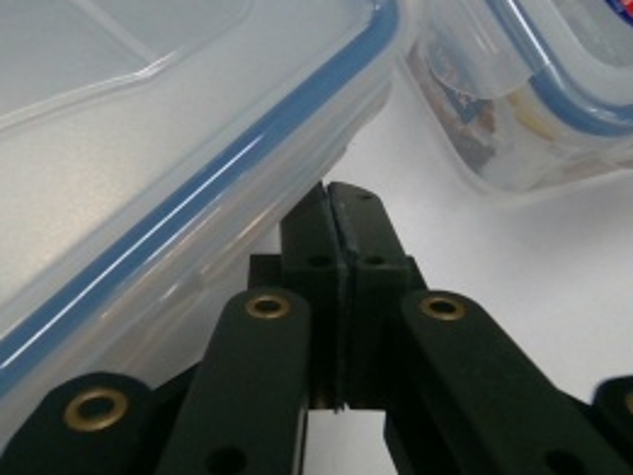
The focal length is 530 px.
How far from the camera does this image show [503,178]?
0.605 feet

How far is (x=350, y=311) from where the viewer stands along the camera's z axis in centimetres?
8.9

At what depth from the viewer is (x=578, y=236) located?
7.66 inches

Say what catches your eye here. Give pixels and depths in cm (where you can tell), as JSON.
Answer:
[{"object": "larger box", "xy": [20, 192]}, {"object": "smaller box", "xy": [602, 59], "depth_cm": 15.5}]

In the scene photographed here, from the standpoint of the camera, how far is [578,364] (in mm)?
169

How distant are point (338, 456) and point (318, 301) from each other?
0.196 feet

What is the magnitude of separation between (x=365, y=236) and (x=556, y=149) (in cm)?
9.1

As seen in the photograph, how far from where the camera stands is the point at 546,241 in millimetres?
188

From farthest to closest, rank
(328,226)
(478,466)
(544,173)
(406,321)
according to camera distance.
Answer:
(544,173), (328,226), (406,321), (478,466)

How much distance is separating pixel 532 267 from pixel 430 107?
0.229 feet

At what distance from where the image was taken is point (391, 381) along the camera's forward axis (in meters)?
0.09

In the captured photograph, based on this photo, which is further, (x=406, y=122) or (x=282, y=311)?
(x=406, y=122)

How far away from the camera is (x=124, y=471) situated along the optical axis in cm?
5.2

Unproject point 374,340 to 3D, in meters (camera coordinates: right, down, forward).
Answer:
(0.010, 0.017, 0.088)

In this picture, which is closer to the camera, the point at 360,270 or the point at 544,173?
the point at 360,270

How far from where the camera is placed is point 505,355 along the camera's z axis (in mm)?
69

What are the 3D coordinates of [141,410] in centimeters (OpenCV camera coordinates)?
(-2.0, 2.0, 6.0)

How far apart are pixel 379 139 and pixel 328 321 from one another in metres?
0.11
